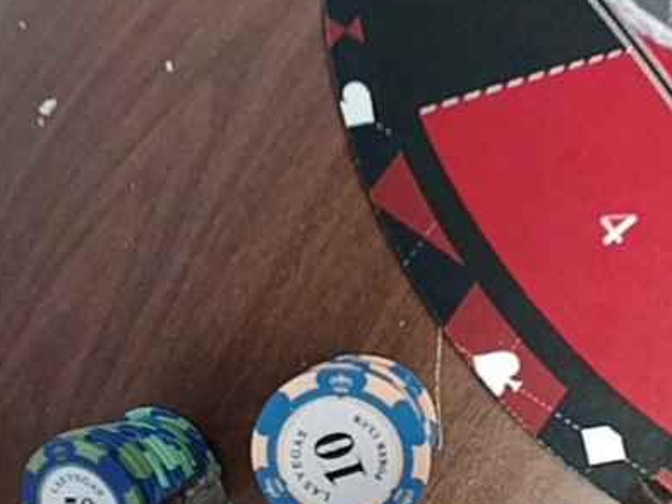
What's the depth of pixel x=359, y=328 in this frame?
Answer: 17.6 cm
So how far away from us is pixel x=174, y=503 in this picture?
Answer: 8.6 cm
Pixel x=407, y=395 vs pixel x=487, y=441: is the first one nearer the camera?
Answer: yes
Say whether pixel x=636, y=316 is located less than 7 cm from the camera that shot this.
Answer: no
